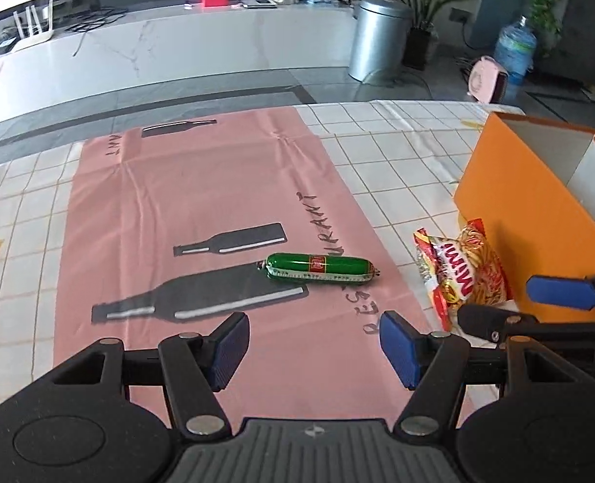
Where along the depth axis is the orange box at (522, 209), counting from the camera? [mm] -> Looks like 278 mm.
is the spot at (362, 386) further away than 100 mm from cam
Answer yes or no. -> yes
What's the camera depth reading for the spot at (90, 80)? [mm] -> Roughly 1303 mm from the viewpoint.
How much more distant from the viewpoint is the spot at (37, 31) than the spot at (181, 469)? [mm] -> Around 1093 mm deeper.
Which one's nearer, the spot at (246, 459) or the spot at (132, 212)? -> The spot at (246, 459), I think.
